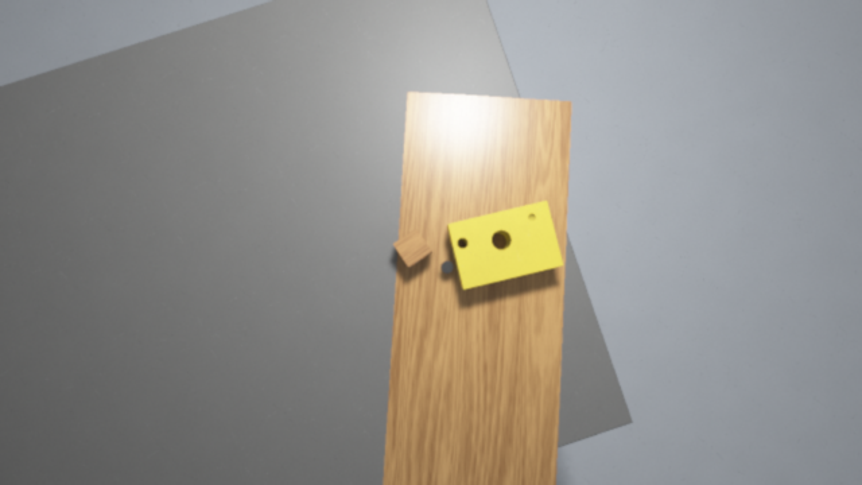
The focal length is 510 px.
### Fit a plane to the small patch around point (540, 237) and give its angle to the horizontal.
0 deg

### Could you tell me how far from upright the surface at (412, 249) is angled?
90 deg

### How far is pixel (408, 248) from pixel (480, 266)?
4 inches

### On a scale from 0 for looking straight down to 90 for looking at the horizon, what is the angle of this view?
4 deg

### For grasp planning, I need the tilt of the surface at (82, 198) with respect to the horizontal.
0 deg

